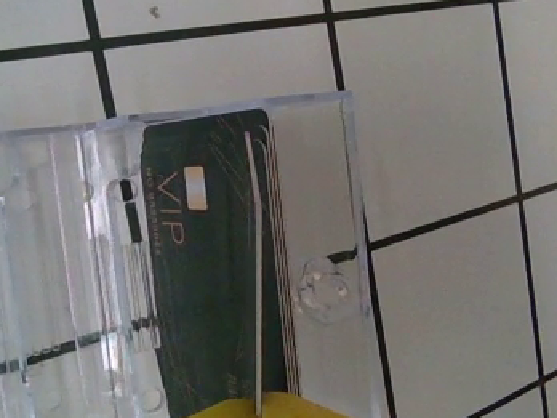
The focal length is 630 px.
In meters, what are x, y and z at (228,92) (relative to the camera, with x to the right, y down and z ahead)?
(-0.019, -0.045, 0.241)

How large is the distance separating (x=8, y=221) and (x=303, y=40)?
5.26 inches

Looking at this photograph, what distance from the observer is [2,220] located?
0.200 meters

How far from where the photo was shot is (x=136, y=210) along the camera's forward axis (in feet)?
0.731

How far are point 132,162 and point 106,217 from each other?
2.1cm

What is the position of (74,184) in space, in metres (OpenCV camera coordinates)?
(-0.070, -0.008, 0.212)

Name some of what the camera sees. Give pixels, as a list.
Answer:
- clear plastic tray [21, 289]
- black credit card [197, 257]
- thin credit card [255, 271]

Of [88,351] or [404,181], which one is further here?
[404,181]

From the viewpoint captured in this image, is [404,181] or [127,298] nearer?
[127,298]

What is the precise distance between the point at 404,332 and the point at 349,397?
0.040 m

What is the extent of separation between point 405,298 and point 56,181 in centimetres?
16.4

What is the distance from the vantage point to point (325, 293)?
26.8 centimetres

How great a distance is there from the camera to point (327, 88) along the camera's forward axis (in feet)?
0.866

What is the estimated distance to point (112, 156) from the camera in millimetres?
218

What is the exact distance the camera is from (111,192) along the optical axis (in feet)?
0.716

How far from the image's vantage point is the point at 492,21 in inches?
12.25

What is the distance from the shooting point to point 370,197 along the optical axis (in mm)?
278

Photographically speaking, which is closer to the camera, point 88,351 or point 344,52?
point 88,351
